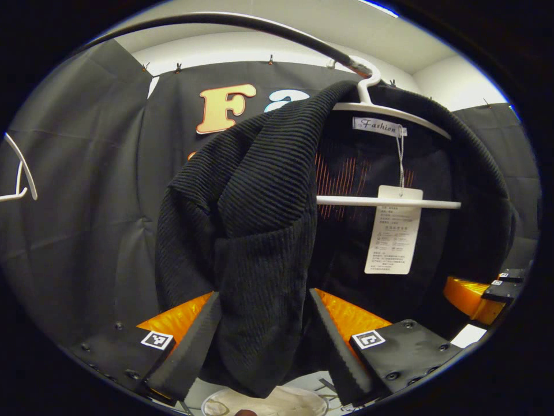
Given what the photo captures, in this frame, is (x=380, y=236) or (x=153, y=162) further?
(x=153, y=162)

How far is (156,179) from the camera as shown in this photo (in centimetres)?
82.2

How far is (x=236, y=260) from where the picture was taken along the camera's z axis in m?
0.117

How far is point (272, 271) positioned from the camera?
0.109 m

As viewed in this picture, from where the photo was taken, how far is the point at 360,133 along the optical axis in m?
0.149

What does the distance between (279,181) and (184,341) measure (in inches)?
4.56

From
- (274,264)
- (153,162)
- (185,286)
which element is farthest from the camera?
(153,162)

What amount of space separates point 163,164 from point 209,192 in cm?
92.3

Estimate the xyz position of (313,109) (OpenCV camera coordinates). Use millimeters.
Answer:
(26, -76, 108)

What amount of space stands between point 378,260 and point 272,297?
0.111 meters

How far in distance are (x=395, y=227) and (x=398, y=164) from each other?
0.223 feet

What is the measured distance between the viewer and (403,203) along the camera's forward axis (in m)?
0.141

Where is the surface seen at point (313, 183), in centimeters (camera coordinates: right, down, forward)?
(2.5, -1.9, 12.4)

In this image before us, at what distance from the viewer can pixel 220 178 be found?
0.141 metres

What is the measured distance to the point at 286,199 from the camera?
0.111m

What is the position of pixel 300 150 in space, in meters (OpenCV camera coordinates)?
(0.014, -0.039, 0.106)

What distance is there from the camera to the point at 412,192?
142 millimetres

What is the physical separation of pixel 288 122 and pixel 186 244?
0.442ft

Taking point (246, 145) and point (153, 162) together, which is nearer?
point (246, 145)

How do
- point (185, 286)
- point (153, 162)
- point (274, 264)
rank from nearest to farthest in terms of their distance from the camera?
point (274, 264)
point (185, 286)
point (153, 162)

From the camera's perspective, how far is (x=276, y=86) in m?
0.813

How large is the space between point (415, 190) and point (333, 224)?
0.093 metres

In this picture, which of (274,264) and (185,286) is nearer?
(274,264)
